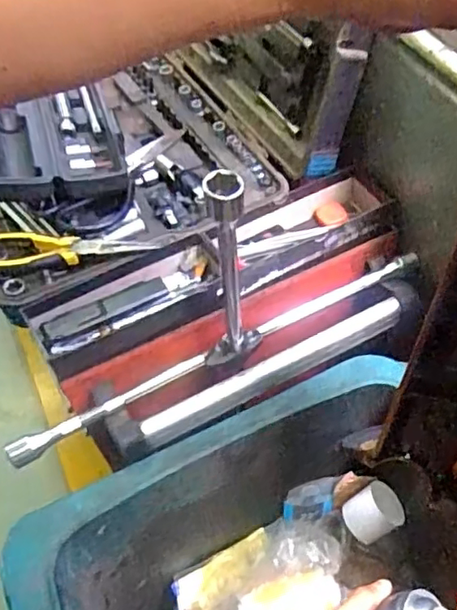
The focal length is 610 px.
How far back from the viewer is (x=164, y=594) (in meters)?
0.80

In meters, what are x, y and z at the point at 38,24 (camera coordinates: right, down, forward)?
(-0.088, -0.130, 0.313)

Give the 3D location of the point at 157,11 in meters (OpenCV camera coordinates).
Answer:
(-0.032, -0.140, 0.314)

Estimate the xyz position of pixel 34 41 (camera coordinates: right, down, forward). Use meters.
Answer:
(-0.091, -0.125, 0.319)

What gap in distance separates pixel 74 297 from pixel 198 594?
41.1 cm

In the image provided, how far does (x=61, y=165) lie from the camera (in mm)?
741

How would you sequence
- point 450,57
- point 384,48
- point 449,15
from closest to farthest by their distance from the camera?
point 449,15
point 450,57
point 384,48

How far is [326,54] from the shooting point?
68.7 cm

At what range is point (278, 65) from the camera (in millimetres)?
738

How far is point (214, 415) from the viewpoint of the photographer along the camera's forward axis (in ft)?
2.11

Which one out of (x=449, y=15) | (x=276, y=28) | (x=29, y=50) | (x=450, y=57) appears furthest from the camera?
(x=276, y=28)

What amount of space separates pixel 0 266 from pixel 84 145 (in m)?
0.19

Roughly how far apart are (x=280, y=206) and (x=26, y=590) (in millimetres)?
482

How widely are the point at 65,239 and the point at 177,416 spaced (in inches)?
8.80

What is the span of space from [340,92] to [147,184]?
255 millimetres

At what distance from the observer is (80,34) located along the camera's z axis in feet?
1.05

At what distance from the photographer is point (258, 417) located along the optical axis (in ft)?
2.12

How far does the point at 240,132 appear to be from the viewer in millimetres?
811

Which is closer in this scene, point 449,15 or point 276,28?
point 449,15

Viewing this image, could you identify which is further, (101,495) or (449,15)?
(101,495)

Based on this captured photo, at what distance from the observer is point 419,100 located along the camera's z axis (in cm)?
66.1

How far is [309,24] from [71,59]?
43.0 centimetres

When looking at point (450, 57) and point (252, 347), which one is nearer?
point (450, 57)
